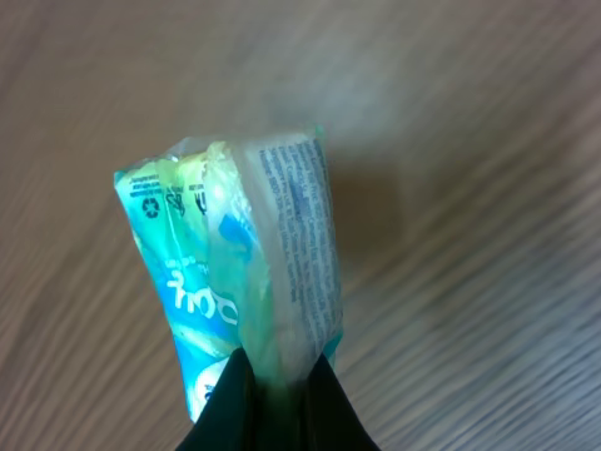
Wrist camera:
Please identify which of the surface at (38, 306) and the surface at (179, 138) is nearest the camera. Reply in plain English.
Looking at the surface at (38, 306) and the surface at (179, 138), what sits nearer the lens is the surface at (179, 138).
Give an estimate of the distance between the surface at (179, 138) and the surface at (421, 253). Reply in plain English.
The surface at (179, 138) and the surface at (421, 253) sit about 13 cm from each other.
Distance of the surface at (421, 253) from the lens? Reply in plain English.
Measured from the camera, the surface at (421, 253) is 18 cm away.
Tell me if the surface at (289, 373) is farther away than the surface at (51, 256). Write 1 for yes and 0 for no.
0
